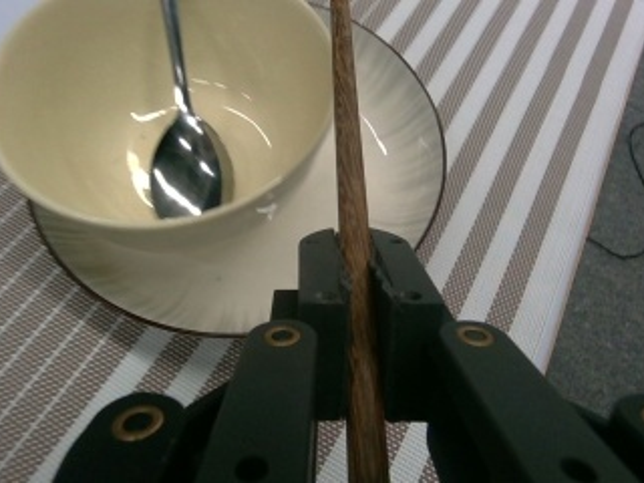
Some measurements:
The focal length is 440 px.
the spot at pixel (164,276) distance from viewpoint ... 0.184 meters
the wooden chopstick @ (349,172) camera distance ... 0.122 meters
the spot at pixel (419,107) z-depth ... 0.211 meters
camera-nearest of the spot at pixel (49,419) and the spot at pixel (502,312) ... the spot at pixel (49,419)
